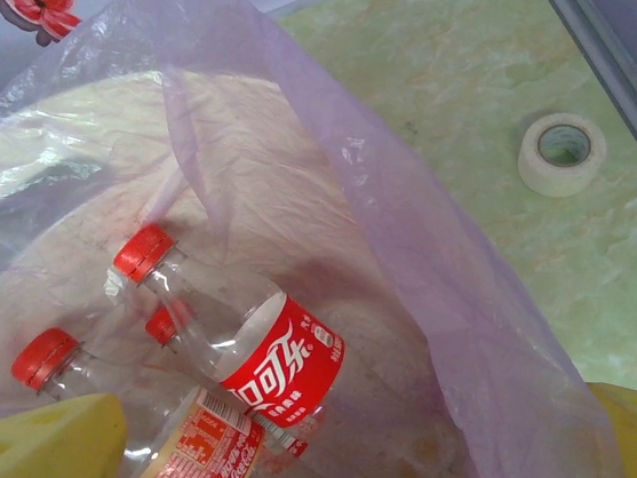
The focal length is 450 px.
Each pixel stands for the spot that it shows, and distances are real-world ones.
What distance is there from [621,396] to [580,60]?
46.5 centimetres

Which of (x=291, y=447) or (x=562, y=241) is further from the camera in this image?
(x=562, y=241)

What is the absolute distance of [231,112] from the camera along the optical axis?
0.178 m

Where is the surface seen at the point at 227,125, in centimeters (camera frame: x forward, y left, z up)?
(18.5, 3.8, 4.7)

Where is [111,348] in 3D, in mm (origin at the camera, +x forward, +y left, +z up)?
(260, 119, -63)

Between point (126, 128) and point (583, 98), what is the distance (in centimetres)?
41.9

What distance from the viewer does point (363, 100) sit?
48.9 cm

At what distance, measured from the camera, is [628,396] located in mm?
72

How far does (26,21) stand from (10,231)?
477 mm

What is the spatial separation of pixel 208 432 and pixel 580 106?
0.426 metres

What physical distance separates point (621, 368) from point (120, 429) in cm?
37.7

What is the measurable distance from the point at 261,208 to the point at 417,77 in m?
0.316

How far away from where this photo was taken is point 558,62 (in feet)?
1.434

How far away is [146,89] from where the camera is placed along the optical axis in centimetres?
16.7

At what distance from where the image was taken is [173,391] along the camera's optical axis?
0.239 meters

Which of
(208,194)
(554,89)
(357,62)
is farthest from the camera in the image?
(357,62)

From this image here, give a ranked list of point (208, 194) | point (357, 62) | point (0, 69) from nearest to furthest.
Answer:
point (208, 194) < point (357, 62) < point (0, 69)

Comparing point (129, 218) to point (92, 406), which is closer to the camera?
point (92, 406)

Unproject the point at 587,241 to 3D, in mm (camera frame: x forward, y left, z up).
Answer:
(374, -233, -2)

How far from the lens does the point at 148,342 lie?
29.1 centimetres

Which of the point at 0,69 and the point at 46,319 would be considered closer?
the point at 46,319

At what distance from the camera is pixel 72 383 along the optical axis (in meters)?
0.233

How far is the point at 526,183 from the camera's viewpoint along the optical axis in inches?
15.92
